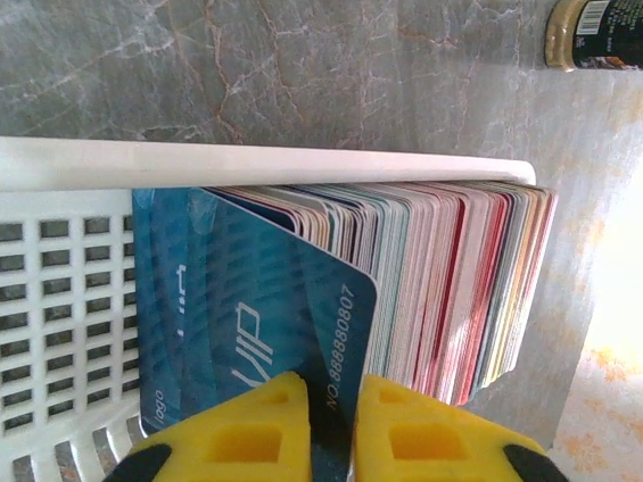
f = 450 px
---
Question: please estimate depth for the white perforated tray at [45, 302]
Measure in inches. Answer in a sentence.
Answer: The distance from the camera to the white perforated tray at [45, 302] is 4.4 inches.

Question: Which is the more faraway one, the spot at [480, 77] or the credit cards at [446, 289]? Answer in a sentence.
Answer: Ranking the spot at [480, 77] and the credit cards at [446, 289] by depth, the farther comes out as the spot at [480, 77].

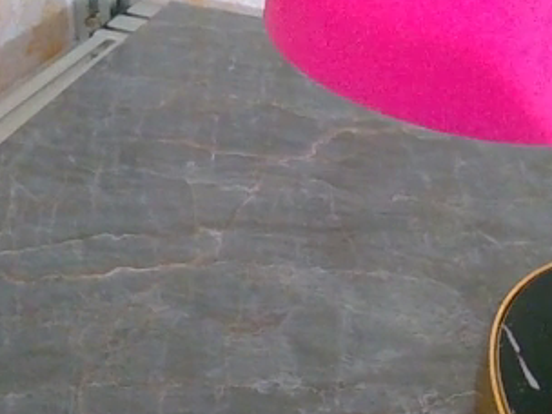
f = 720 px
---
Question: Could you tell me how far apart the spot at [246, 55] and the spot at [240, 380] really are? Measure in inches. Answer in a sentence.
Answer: The actual distance between the spot at [246, 55] and the spot at [240, 380] is close to 10.1 inches.

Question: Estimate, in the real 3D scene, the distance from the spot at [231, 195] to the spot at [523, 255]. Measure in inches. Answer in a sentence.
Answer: The spot at [231, 195] and the spot at [523, 255] sit about 5.2 inches from each other.

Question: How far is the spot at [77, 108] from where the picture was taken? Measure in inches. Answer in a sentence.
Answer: The spot at [77, 108] appears at a camera distance of 15.1 inches.

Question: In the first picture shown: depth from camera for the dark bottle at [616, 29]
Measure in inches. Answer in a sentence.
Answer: In camera coordinates, the dark bottle at [616, 29] has a depth of 8.4 inches.

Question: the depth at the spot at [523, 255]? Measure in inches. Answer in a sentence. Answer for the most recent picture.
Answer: The z-distance from the camera to the spot at [523, 255] is 12.4 inches.

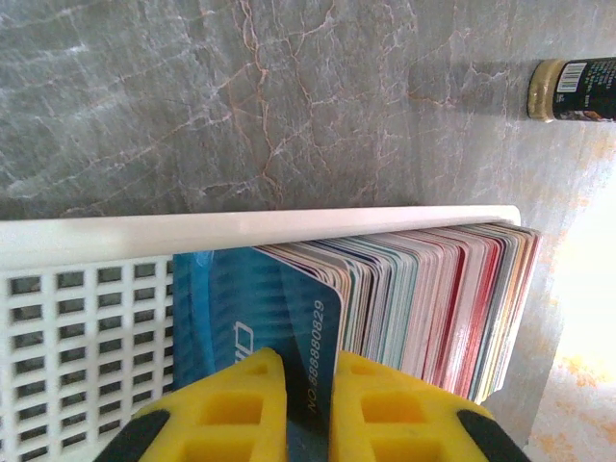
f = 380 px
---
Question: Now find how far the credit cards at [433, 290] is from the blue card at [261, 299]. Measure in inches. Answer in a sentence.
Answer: Measured in 3D, the distance from the blue card at [261, 299] to the credit cards at [433, 290] is 2.2 inches.

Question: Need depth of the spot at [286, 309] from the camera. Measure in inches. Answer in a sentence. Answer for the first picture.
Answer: The depth at the spot at [286, 309] is 3.4 inches.

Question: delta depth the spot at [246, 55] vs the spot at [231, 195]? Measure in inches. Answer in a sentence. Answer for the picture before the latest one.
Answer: Depth-wise, the spot at [246, 55] exceeds the spot at [231, 195] by 4.8 inches.

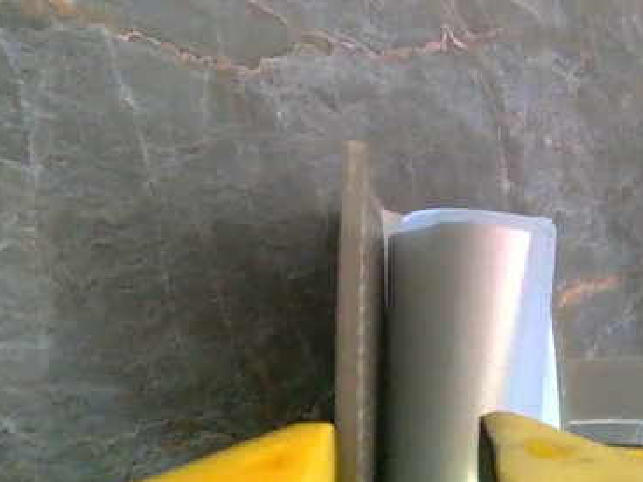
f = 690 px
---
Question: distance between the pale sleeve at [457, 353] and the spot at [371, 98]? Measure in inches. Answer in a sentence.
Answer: The spot at [371, 98] lies at a distance from the pale sleeve at [457, 353] of about 3.7 inches.

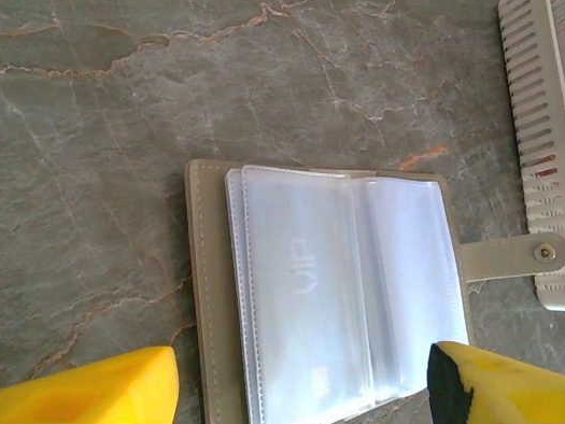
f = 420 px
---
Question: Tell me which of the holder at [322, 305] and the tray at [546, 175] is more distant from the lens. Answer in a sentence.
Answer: Of the holder at [322, 305] and the tray at [546, 175], the more distant from the viewpoint is the tray.

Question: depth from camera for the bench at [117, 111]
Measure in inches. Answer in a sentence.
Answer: The camera sees the bench at [117, 111] at a depth of 5.6 inches.

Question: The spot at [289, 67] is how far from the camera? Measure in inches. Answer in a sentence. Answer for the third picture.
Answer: The distance from the camera to the spot at [289, 67] is 4.9 inches.

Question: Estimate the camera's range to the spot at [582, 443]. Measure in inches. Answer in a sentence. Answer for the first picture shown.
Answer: The spot at [582, 443] is at a depth of 22.2 inches.

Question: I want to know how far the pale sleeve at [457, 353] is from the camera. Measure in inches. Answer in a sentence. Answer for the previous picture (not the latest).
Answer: The pale sleeve at [457, 353] sits 4.0 inches from the camera.

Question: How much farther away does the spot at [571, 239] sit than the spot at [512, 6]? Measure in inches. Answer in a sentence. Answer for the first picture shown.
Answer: The extra depth of the spot at [571, 239] over the spot at [512, 6] is 6.6 inches.

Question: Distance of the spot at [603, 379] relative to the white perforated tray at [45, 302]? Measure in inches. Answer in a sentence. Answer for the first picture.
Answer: distance from the white perforated tray at [45, 302] to the spot at [603, 379] is roughly 23.9 inches

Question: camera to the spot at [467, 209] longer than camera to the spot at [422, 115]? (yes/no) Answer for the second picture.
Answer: Yes.

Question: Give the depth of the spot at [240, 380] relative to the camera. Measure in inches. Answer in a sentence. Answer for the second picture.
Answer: Measured from the camera, the spot at [240, 380] is 9.8 inches away.

